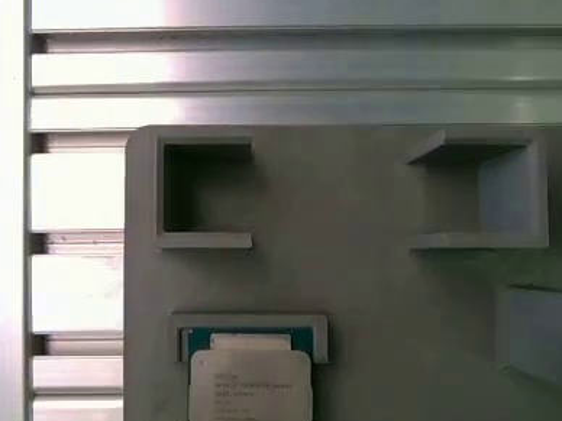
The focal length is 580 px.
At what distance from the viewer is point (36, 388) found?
0.708ft

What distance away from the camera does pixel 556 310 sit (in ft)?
0.618

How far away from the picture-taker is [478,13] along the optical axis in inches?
9.41

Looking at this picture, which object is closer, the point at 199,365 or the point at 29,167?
the point at 199,365

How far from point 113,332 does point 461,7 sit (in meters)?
0.189

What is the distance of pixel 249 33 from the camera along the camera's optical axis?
232 millimetres

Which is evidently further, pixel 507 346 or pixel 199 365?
pixel 507 346

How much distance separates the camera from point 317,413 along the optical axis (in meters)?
0.217

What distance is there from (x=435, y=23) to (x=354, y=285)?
110mm

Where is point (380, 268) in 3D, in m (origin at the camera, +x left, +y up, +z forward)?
(-0.037, -0.022, 0.223)

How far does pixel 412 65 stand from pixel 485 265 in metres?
0.084

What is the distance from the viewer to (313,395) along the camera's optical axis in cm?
21.7

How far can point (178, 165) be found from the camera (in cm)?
20.9

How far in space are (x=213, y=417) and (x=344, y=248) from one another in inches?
3.10

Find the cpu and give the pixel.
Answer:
(249, 404)

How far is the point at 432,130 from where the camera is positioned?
0.230m

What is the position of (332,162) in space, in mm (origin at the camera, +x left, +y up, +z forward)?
(-19, 18, 225)
